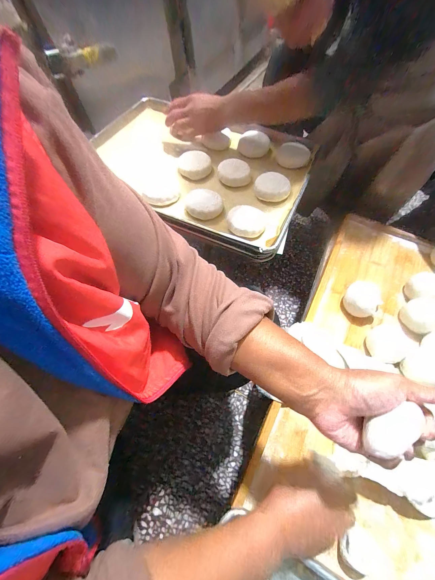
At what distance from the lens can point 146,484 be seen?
565mm

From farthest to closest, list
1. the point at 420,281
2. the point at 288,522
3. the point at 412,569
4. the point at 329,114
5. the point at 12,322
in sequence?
the point at 329,114 → the point at 420,281 → the point at 412,569 → the point at 288,522 → the point at 12,322

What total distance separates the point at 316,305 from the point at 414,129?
1.549ft

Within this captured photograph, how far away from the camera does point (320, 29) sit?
333mm

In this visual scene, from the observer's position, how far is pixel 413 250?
56.7cm

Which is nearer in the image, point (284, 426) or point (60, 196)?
point (60, 196)

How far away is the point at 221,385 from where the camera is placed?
2.195ft

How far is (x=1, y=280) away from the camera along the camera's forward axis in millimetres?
109

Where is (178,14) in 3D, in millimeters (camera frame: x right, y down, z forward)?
(-144, -1013, 846)

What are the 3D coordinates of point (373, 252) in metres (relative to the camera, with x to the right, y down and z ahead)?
(0.386, -0.093, 0.567)

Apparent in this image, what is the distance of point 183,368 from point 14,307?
21.0 centimetres

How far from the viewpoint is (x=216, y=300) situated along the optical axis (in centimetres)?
25.4

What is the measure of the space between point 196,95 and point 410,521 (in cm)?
91.0

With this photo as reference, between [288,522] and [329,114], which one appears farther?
[329,114]

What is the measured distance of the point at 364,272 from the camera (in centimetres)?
55.0

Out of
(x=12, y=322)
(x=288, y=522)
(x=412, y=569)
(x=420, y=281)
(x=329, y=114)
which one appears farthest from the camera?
(x=329, y=114)

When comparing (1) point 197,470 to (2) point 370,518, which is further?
(1) point 197,470

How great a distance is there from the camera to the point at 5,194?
10.2 cm

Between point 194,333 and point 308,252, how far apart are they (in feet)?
2.443

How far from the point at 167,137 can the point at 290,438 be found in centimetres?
77.3

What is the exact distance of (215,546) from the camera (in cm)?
23.2

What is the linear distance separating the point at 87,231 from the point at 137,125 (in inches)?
26.48

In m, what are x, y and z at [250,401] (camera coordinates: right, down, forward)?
(0.092, 0.310, 0.638)
